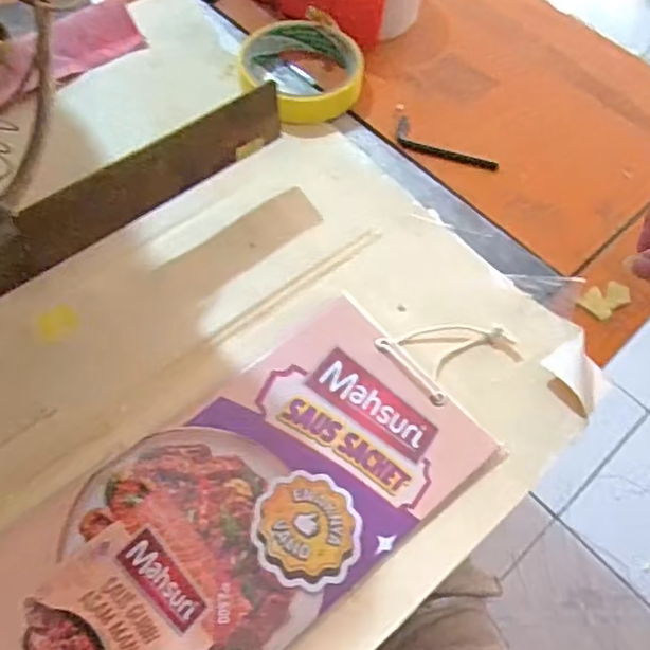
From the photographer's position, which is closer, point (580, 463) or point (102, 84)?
point (102, 84)

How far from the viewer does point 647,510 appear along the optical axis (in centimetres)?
119.4

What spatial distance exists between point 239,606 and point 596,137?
39.4 cm

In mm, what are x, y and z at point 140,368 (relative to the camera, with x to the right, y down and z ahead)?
(-103, 25, 362)

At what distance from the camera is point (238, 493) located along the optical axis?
324 millimetres

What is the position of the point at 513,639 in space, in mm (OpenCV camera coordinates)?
(302, 503, 1034)

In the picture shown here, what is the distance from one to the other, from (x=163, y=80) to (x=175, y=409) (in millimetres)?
258

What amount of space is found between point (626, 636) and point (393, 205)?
97.4cm

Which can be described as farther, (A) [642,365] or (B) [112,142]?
(A) [642,365]

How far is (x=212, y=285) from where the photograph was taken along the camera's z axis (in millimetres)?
382

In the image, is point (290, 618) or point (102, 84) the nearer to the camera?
point (290, 618)

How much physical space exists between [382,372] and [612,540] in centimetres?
100.3

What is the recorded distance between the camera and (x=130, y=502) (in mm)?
319

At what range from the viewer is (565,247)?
425 millimetres

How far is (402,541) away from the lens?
31.6 centimetres

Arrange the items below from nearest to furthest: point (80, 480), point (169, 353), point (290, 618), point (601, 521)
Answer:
point (290, 618) → point (80, 480) → point (169, 353) → point (601, 521)

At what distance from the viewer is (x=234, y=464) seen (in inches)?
13.03

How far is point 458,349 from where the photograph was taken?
1.228 ft

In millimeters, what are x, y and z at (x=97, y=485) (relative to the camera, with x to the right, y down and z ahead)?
(-114, 80, 324)

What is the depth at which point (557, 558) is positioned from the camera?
3.656 ft

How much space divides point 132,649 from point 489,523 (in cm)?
17.6

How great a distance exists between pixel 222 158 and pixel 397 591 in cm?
26.1

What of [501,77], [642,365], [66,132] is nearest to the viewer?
[66,132]
